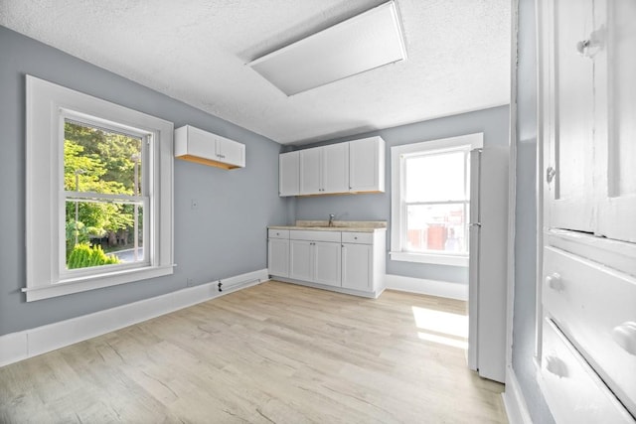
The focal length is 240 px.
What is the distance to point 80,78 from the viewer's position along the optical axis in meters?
2.09

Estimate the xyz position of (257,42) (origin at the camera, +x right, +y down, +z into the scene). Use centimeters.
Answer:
(-47, -133, 188)

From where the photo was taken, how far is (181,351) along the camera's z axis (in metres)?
1.87

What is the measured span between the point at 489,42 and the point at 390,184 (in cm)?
199

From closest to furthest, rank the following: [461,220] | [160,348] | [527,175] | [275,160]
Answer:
[527,175]
[160,348]
[461,220]
[275,160]

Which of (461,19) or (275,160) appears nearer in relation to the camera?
(461,19)

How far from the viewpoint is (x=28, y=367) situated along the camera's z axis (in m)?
1.66

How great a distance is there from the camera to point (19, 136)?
1794 millimetres

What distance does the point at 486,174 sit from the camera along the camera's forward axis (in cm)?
155

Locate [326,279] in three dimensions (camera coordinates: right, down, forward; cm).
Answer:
(12, 97, 343)

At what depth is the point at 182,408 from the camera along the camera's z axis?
1320 mm

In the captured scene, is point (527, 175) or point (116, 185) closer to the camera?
point (527, 175)

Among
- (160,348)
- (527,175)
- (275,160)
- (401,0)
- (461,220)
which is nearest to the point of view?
(527,175)

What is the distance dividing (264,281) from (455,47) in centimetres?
368

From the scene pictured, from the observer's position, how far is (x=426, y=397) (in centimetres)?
140

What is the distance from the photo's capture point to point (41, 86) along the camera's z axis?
6.12 feet

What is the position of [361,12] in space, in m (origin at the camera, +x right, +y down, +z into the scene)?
(0.29, -1.33, 1.59)

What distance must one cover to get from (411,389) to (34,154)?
10.4ft

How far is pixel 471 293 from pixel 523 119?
110 centimetres

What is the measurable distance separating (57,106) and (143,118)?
0.62m

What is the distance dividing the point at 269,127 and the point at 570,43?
11.2ft

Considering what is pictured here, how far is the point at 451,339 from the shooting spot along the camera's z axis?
6.81 ft

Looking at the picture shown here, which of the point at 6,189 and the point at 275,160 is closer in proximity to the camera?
the point at 6,189
